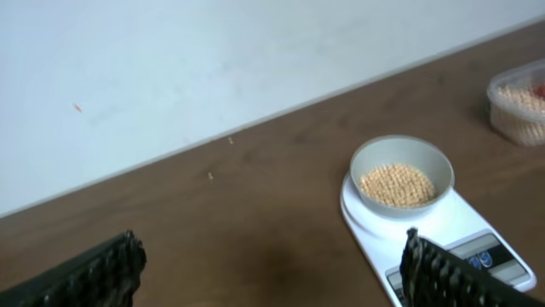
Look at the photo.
how much further does the gripper need to advance to be level with the scale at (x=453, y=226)
Answer in inches. Round it.
Answer:
8
how much further does the gripper need to advance to be level with the bowl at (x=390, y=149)
Answer in inches. Round it.
Answer:
11
Looking down from my wrist, is the bowl off to my left? (yes/no)
Answer:
no
